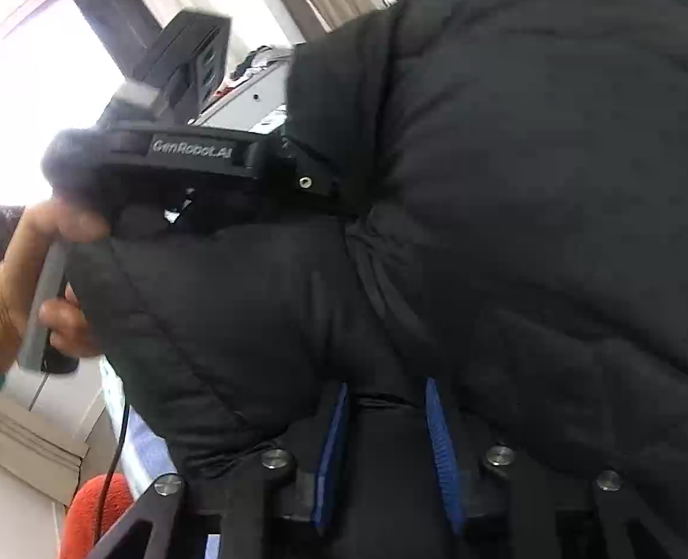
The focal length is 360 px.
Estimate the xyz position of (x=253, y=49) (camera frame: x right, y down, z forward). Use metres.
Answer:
(-0.614, -1.440, 1.913)

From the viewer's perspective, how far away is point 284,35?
1.726m

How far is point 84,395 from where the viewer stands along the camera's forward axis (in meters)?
1.758

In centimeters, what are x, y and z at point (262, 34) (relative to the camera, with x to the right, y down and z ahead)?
(-53.1, -145.8, 177.8)

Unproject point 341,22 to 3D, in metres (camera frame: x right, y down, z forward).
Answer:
(-0.061, -1.490, 1.728)

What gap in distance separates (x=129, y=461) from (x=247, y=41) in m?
2.355

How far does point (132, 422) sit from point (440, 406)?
314 mm

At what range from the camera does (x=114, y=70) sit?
181.5 centimetres

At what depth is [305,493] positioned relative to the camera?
0.221 feet

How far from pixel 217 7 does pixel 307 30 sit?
2.146 ft

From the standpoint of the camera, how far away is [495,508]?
5.7 centimetres

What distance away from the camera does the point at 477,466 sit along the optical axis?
69mm

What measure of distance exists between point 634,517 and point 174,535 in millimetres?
92

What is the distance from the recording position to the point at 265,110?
182.9 centimetres

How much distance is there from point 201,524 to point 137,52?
2.796m

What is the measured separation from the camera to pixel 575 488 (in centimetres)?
5.7

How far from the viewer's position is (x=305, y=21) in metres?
1.701

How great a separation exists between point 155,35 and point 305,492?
2834mm
